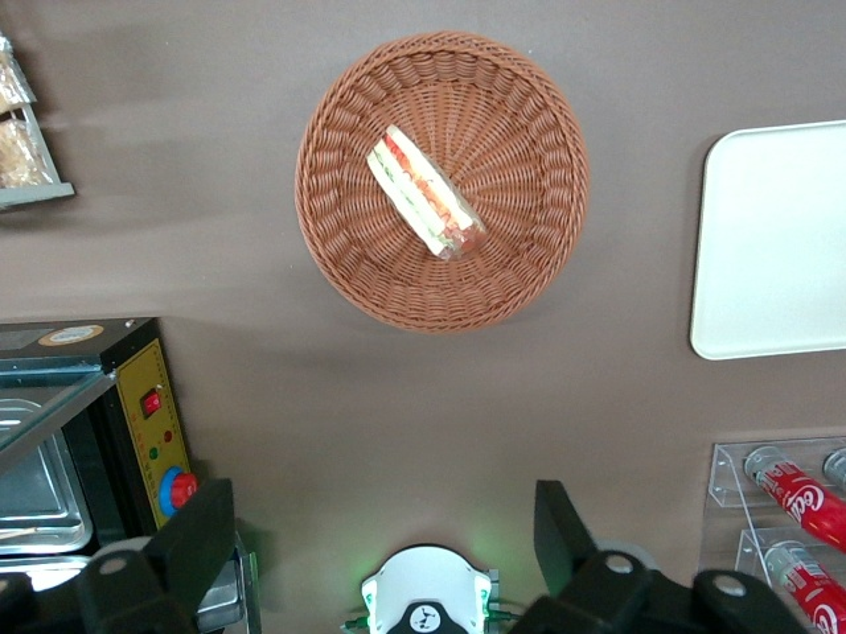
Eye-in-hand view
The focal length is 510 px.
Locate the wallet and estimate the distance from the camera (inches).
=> No wallet in view, so I can't say.
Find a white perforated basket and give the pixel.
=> I can't tell, because I don't see any white perforated basket.
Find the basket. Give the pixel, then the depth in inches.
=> (357, 264), 22.3 inches
